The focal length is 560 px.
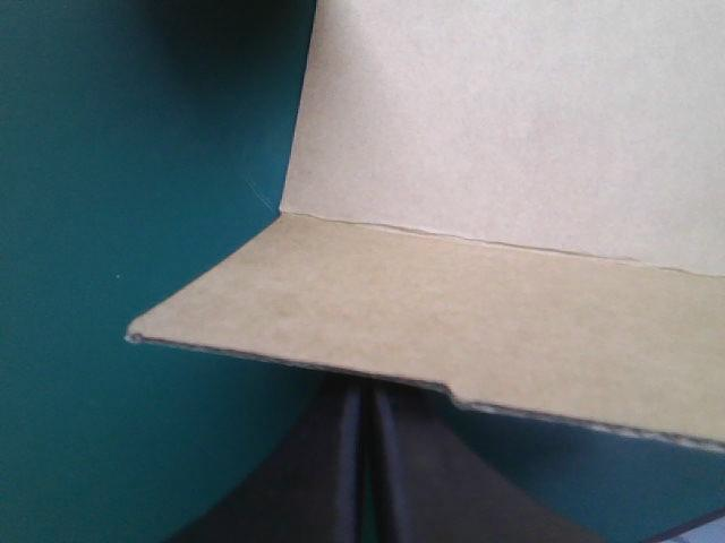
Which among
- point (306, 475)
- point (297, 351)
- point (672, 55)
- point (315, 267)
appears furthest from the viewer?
point (672, 55)

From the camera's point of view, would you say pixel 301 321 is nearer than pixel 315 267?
Yes

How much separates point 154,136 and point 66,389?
0.094 m

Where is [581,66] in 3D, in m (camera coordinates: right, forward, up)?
(0.073, 0.184, 0.058)

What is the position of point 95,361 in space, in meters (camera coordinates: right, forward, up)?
(-0.091, 0.196, -0.041)

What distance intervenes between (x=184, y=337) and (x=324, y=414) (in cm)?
2.9

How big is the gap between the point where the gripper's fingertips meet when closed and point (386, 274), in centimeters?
3.2

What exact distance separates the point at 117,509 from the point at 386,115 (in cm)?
16.1

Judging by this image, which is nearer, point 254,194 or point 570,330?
point 570,330

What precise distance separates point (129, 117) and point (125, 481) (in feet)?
0.415

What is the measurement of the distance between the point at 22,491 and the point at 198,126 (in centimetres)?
14.0

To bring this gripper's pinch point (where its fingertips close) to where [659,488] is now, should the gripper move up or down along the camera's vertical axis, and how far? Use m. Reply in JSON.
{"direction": "down", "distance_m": 0.042}

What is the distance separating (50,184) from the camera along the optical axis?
20.4 cm

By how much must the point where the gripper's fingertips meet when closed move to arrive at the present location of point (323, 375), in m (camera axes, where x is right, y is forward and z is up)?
(-0.013, 0.065, -0.012)

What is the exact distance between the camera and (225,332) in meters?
0.102

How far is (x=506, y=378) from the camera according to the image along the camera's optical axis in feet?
0.304

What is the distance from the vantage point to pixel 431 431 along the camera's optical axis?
0.273ft

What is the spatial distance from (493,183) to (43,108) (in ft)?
0.539

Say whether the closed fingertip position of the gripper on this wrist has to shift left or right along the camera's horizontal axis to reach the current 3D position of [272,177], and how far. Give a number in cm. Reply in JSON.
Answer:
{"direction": "left", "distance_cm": 3.1}

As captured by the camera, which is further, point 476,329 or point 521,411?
point 476,329

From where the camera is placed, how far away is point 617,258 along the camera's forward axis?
0.178 meters

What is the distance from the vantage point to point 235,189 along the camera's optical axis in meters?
0.196

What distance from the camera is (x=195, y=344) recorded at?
96 mm

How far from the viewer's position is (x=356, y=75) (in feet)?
0.633

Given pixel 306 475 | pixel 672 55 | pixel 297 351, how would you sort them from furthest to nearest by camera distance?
pixel 672 55 → pixel 297 351 → pixel 306 475

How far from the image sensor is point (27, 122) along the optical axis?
0.682 ft

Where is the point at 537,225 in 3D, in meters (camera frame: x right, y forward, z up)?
(0.058, 0.183, 0.006)
